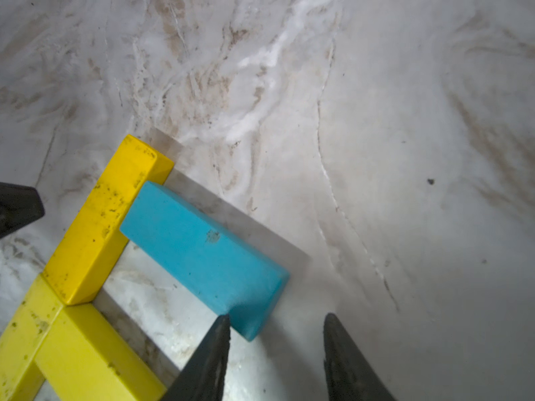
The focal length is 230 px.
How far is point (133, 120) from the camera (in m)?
0.154
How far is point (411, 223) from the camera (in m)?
0.098
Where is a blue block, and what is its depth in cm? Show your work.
Position in the image: (204, 256)
Opposite edges: (182, 284), (223, 227)
Apparent size = √((223 - 182)² + (284 - 227)²) = 70 px
True size ≈ 3.1 cm
Depth = focal length · true size / apparent size = 230 · 3.1 / 70 = 10.2 cm
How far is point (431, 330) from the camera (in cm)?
8.9
